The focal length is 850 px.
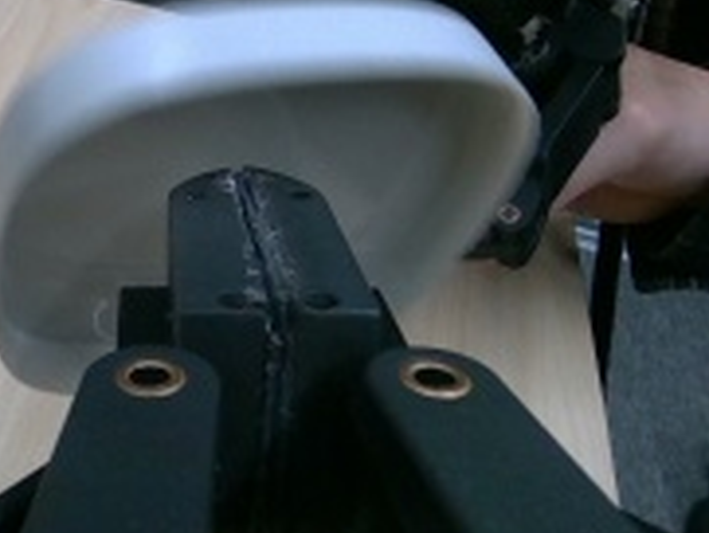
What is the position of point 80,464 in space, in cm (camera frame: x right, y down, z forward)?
(-2.0, 1.5, 6.1)

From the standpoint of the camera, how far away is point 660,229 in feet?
1.075

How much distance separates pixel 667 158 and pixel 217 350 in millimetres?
234

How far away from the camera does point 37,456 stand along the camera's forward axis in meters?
0.242

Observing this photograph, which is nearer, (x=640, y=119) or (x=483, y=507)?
(x=483, y=507)

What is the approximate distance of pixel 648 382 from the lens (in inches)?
50.37

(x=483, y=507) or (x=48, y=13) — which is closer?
(x=483, y=507)

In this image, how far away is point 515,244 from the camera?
23.8cm

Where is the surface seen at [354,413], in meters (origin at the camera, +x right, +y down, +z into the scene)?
(0.000, 0.013, 0.078)

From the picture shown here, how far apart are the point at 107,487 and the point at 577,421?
10.70 inches

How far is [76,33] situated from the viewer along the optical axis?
1.284 ft

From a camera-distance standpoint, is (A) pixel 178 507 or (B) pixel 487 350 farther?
(B) pixel 487 350

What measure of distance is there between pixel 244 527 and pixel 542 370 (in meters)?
0.253

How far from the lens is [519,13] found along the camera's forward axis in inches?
9.09

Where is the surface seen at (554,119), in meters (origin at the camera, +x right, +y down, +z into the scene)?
(0.050, -0.039, 0.235)

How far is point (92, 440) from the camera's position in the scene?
0.064 m

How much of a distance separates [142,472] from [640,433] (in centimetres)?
122.5

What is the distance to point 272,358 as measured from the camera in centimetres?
8.2

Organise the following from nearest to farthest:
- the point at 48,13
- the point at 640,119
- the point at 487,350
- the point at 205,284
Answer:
1. the point at 205,284
2. the point at 640,119
3. the point at 487,350
4. the point at 48,13

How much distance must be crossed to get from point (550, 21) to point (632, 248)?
0.128 meters

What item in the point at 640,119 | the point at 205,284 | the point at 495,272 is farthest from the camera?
the point at 495,272

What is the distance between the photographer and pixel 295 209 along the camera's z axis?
106 millimetres
